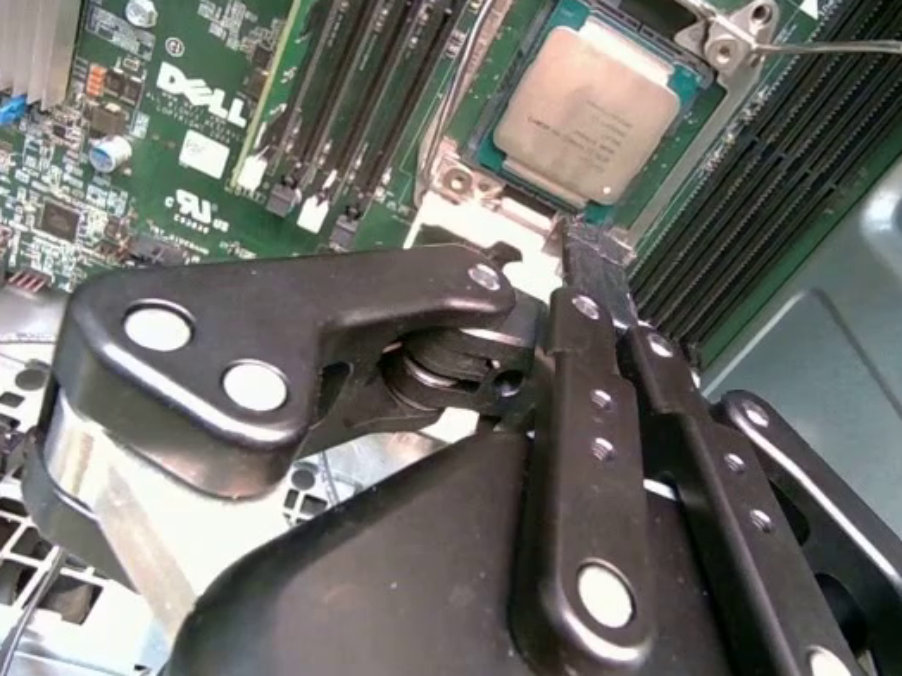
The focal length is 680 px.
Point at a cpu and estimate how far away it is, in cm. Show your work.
Pixel: (587, 116)
Edges: (541, 184), (634, 36)
Size in the image = sqrt((634 - 541)**2 + (184 - 36)**2) = 175 px
Real size ~ 4.8 cm
Distance from the camera = focal length * real size / size in the image = 680 * 4.8 / 175 = 18.7 cm
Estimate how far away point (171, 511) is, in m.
0.065
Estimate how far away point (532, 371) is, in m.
0.109
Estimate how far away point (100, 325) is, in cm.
6.7
